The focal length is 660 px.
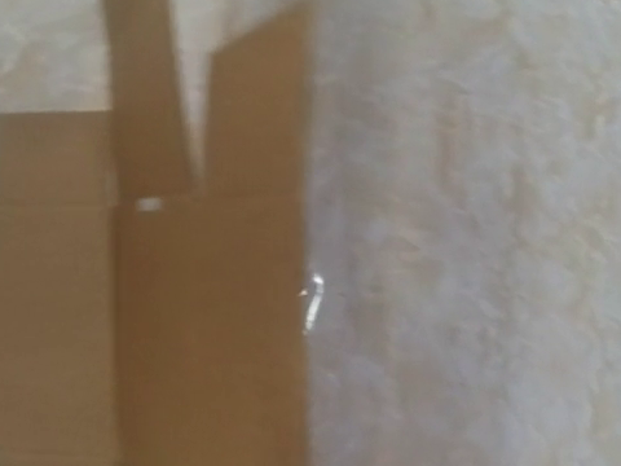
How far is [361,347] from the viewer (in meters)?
0.35

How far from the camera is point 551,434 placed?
367 mm

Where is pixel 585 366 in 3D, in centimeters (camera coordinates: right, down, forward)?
(16.9, 8.2, 38.3)

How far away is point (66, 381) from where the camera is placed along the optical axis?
266 mm

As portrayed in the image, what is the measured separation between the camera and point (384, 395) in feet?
1.14

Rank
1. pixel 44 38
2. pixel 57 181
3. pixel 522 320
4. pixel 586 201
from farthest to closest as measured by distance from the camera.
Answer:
pixel 586 201 > pixel 522 320 > pixel 44 38 > pixel 57 181

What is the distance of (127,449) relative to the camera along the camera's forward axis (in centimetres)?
25.8

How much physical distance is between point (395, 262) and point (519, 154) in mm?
114

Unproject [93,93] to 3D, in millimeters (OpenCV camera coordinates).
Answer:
(-118, -76, 348)

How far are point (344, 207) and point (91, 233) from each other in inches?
6.00

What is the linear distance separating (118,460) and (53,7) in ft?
0.82

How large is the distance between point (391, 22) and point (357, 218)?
0.436 feet

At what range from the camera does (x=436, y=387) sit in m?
0.36

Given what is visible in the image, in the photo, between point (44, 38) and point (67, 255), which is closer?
point (67, 255)

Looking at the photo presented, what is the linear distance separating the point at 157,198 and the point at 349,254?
167mm

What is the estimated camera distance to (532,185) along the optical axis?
1.325 feet

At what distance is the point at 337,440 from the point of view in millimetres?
336

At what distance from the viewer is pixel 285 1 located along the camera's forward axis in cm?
39.1

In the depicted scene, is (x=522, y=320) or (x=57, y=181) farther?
(x=522, y=320)

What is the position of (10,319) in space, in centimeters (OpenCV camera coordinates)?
(-12.7, 3.6, 26.4)

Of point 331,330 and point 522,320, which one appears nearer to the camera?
point 331,330

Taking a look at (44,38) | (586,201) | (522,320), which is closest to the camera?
(44,38)

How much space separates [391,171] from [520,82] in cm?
12.0
